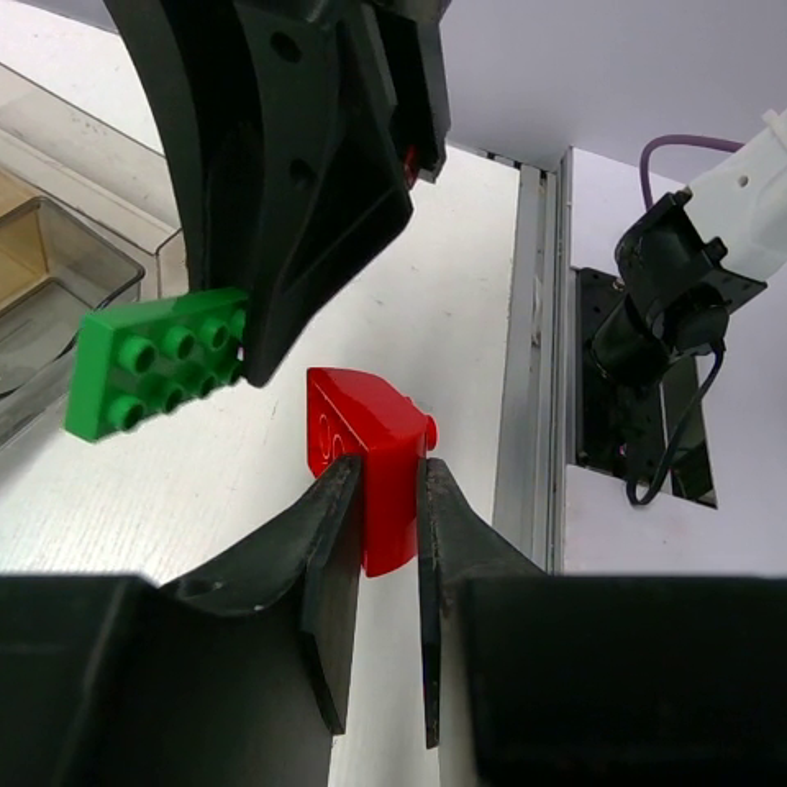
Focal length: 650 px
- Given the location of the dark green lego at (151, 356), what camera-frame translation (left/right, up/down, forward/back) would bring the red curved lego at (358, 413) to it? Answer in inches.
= 2.0 to the left, 0.6 up, 0.2 forward
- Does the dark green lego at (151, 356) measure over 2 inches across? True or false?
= false
